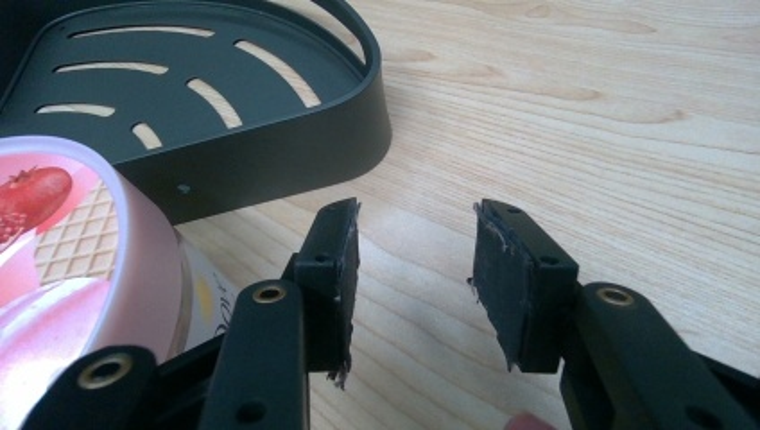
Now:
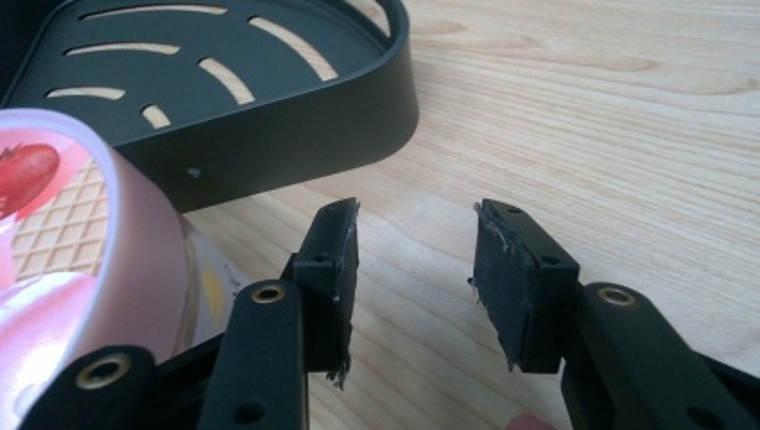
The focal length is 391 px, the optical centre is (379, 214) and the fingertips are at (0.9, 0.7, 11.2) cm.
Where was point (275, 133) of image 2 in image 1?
[260, 153]
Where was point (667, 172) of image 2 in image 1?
[605, 191]
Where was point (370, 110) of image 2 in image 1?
[347, 133]
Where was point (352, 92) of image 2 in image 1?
[334, 117]
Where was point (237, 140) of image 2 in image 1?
[225, 160]
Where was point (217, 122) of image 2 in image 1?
[210, 143]
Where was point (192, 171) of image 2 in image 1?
[182, 187]
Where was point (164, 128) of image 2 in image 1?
[159, 148]
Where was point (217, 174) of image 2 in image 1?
[205, 190]
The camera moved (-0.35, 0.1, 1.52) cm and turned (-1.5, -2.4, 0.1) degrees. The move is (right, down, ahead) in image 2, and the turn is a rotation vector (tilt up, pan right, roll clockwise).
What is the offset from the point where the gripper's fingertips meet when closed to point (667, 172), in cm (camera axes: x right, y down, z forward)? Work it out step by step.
In image 1: (605, 191)
Lens distortion: small
Without the rotation = (605, 191) rotated by (1.5, 2.4, -0.1) degrees = (628, 180)
Disparity in x = 628 − 667 = -39 px
Pixels from centre = 628 − 379 = 249 px
Depth = (focal length × move right − pixels from centre × move ahead) ÷ disparity = (391 × (-0.35) − 249 × 1.52) ÷ (-39) = (-136.85 − 378.48) ÷ (-39) = -515.33 ÷ (-39) = 13.2 cm
Right of the camera = (x − centre x) × depth ÷ focal length = (667 − 379) × 13.2 ÷ 391 = 9.7 cm
Down from the camera = (y − centre y) × depth ÷ focal length = (172 − 214) × 13.2 ÷ 391 = -1.4 cm
Offset = (right, down, depth) − fingertips = (9.7, -1.4, 13.2) − (0.9, 0.7, 11.2) = (8.8, -2.1, 2.0) cm
Between the fingers? no
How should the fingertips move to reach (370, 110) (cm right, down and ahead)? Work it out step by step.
In image 1: (347, 133)
Lens distortion: small
Without the rotation = (347, 133) rotated by (1.5, 2.4, -0.1) degrees = (363, 123)
Disparity in y = 123 − 110 = 13 px
Pixels from centre = 123 − 214 = -91 px
Depth = (focal length × move down − pixels from centre × move ahead) ÷ disparity = (391 × 0.1 − (-91) × 1.52) ÷ 13 = (39.1 − (-138.32)) ÷ 13 = 177.42 ÷ 13 = 13.6 cm
Right of the camera = (x − centre x) × depth ÷ focal length = (370 − 379) × 13.6 ÷ 391 = -0.3 cm
Down from the camera = (y − centre y) × depth ÷ focal length = (110 − 214) × 13.6 ÷ 391 = -3.6 cm
Offset = (right, down, depth) − fingertips = (-0.3, -3.6, 13.6) − (0.9, 0.7, 11.2) = (-1.2, -4.3, 2.4) cm
Between the fingers? no
